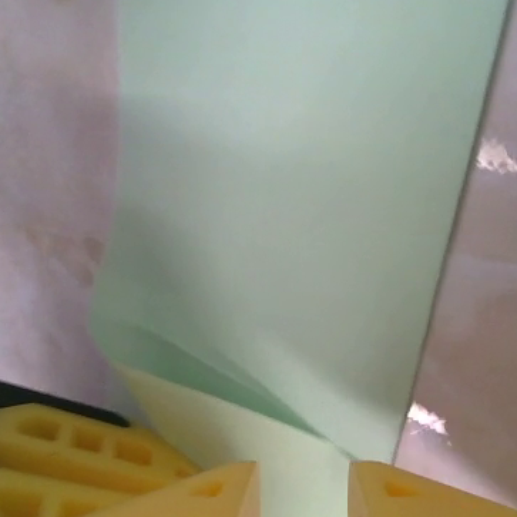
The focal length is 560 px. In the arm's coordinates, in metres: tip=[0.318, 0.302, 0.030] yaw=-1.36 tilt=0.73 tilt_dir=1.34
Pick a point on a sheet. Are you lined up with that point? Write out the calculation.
Sheet: at (302, 140)
Spot straight below the gripper: (372, 443)
Error right in the image ≈ -0.015 m
Error up in the image ≈ 0.057 m
Image right, in the arm's axes = (cos(yaw), sin(yaw)) = (cos(-1.36), sin(-1.36)) = (0.209, -0.978)
Image up, in the arm's axes = (-sin(yaw), cos(yaw)) = (0.978, 0.209)
Move = error right * image right + error up * image up = -0.015 * (0.209, -0.978) + 0.057 * (0.978, 0.209) = (0.053, 0.027) m
Goal = tip + move = (0.318, 0.302) + (0.053, 0.027) = (0.371, 0.329) m
Distance to move = sqrt(0.053^2 + 0.027^2) = 0.059 m
Lined up (within 0.02 m)? 0.059 >= 0.02, so no
